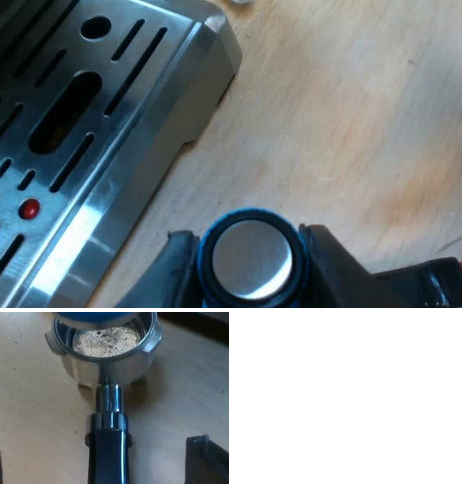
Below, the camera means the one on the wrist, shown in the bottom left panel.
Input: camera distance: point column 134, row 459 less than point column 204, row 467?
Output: no
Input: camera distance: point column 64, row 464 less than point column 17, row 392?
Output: yes
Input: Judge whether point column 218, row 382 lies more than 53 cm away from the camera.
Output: no
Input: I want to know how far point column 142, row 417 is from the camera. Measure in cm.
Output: 25.5 cm
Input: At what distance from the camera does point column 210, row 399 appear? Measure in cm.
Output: 26.0 cm
